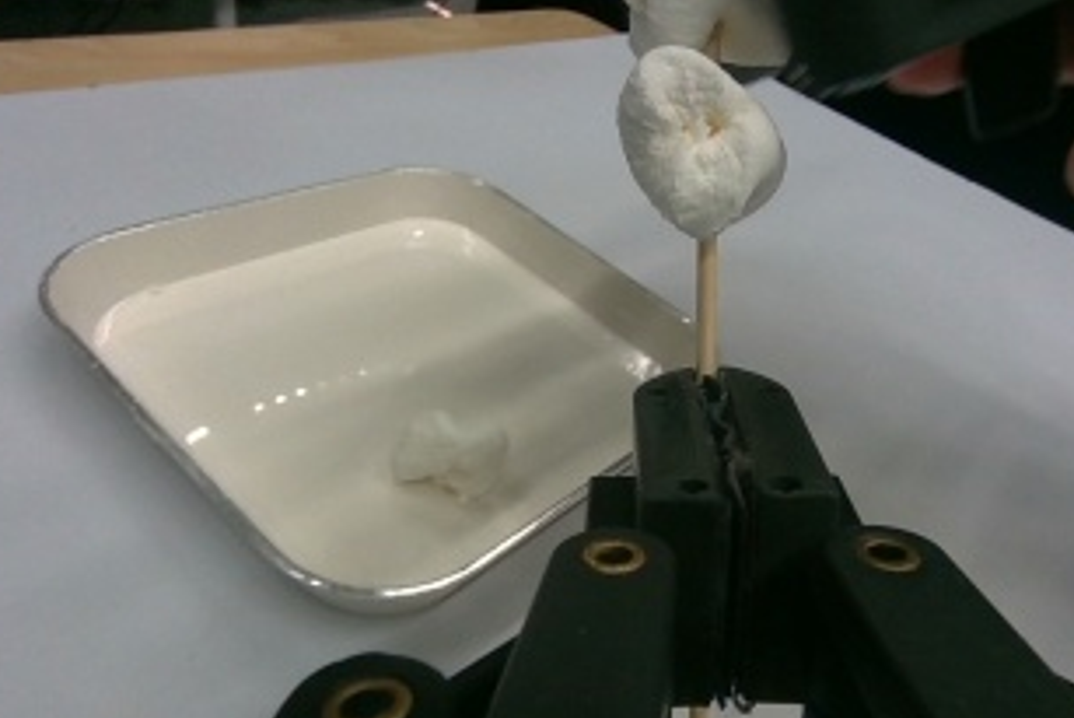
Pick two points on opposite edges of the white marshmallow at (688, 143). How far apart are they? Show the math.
Actual size ~ 2.1 cm
Opposite edges: (644, 188), (743, 89)
Apparent size = sqrt((743 - 644)**2 + (188 - 89)**2) = 140 px
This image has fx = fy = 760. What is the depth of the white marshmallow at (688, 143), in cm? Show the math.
Depth = focal length * actual size / apparent size = 760 * 2.1 / 140 = 11.4 cm
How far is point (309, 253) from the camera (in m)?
0.258
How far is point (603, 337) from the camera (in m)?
0.265
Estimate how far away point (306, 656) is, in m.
0.160
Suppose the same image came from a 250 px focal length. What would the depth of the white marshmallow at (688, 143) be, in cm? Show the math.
Depth = focal length * actual size / apparent size = 250 * 2.1 / 140 = 3.8 cm
